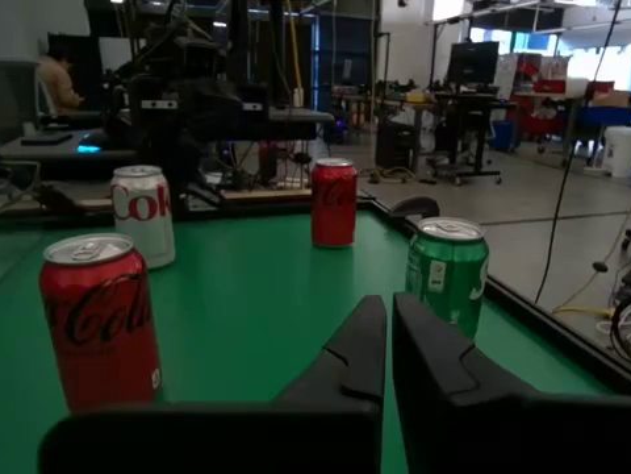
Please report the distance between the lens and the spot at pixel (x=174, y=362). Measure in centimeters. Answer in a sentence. It's about 36.9 centimeters away.
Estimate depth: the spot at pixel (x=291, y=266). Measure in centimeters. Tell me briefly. Maybe 56.3 centimeters.
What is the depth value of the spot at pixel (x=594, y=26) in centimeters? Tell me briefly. Somewhere near 488.4 centimeters.
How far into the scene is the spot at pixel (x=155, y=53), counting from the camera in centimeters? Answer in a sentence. I'd say 57.6 centimeters.
